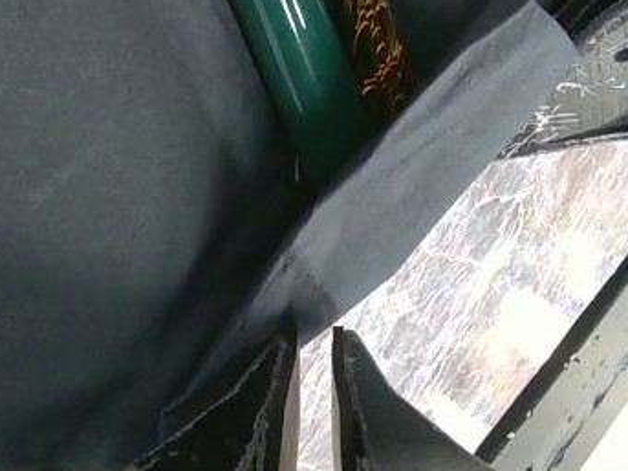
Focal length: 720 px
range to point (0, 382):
10.5 cm
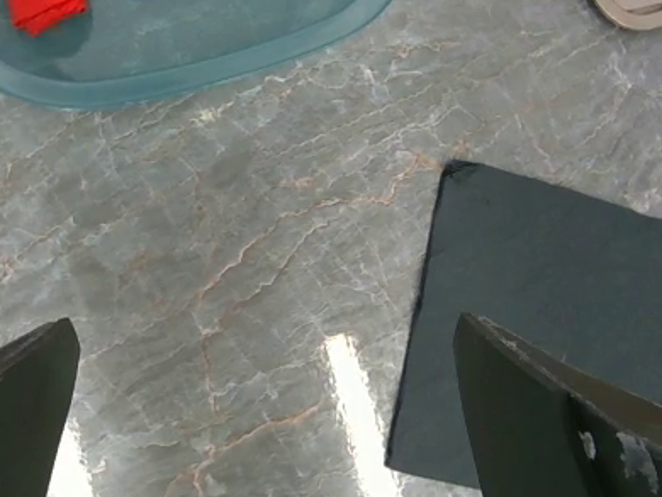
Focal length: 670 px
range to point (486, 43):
45.2 cm
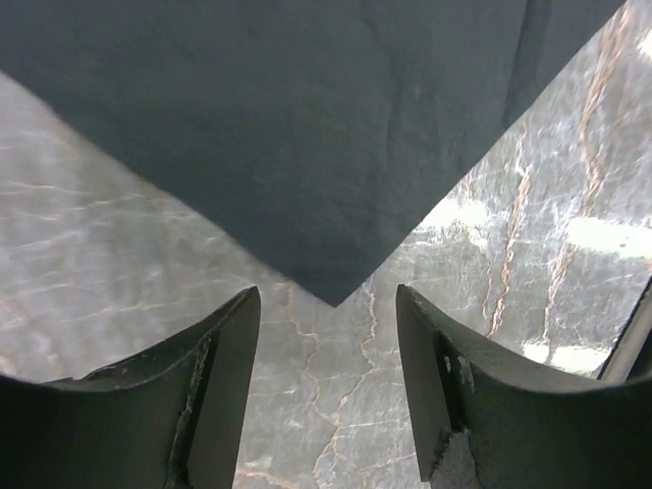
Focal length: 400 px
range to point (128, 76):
13.3 cm
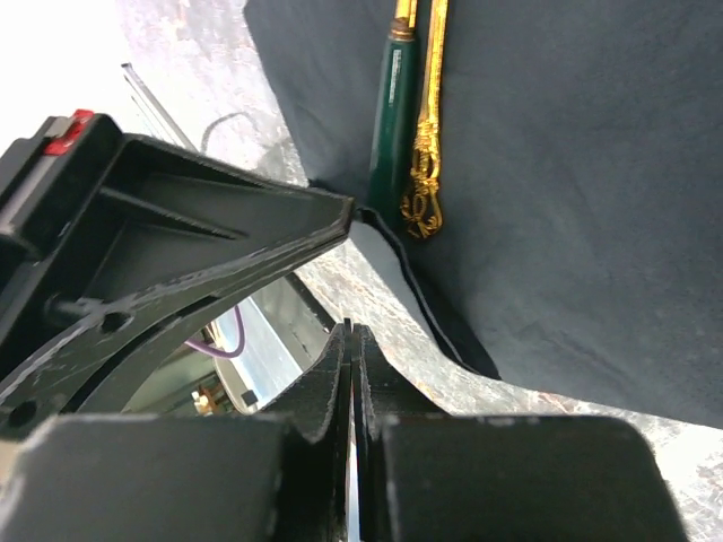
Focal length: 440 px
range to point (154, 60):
45.2 cm
